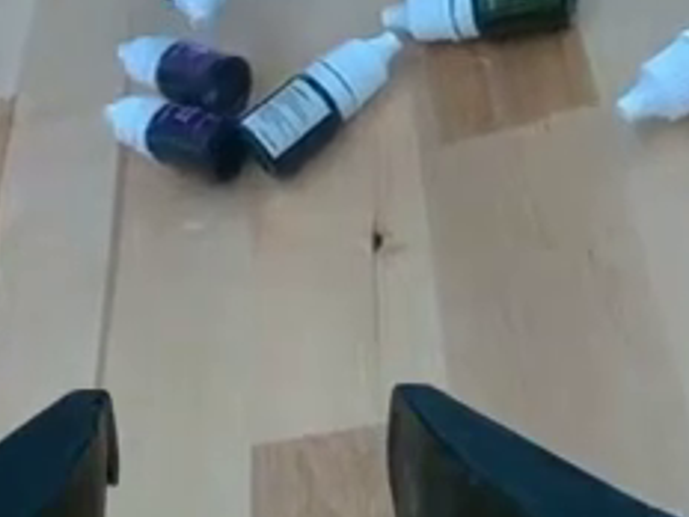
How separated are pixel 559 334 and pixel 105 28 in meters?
0.20

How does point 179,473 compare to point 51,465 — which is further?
point 179,473

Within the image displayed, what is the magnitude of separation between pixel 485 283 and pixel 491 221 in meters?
0.02

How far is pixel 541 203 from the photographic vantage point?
0.767 feet

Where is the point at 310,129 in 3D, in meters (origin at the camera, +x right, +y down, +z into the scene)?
(-0.010, -0.033, 0.252)

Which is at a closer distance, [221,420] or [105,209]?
[221,420]

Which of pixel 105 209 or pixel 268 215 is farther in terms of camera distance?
pixel 105 209

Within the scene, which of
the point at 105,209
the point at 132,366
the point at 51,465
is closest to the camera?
the point at 51,465

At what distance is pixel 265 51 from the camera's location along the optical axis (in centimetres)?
29.3

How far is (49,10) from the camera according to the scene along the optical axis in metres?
0.34

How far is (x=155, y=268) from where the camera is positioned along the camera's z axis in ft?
0.85

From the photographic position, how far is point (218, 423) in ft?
0.75

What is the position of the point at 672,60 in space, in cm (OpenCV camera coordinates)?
(6.9, -4.3, 22.5)

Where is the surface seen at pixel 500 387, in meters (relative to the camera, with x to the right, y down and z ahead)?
(0.032, 0.027, 0.212)

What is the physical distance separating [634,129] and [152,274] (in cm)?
12.4

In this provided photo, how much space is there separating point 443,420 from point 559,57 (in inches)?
6.96

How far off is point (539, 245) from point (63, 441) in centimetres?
15.8

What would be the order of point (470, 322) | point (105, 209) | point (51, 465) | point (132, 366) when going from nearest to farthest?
point (51, 465) < point (470, 322) < point (132, 366) < point (105, 209)

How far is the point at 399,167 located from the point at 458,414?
0.515 ft

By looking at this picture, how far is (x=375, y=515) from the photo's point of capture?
0.670 ft

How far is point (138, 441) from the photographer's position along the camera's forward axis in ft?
0.76

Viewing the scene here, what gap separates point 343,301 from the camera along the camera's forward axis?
23.5 cm

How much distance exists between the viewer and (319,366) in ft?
0.75
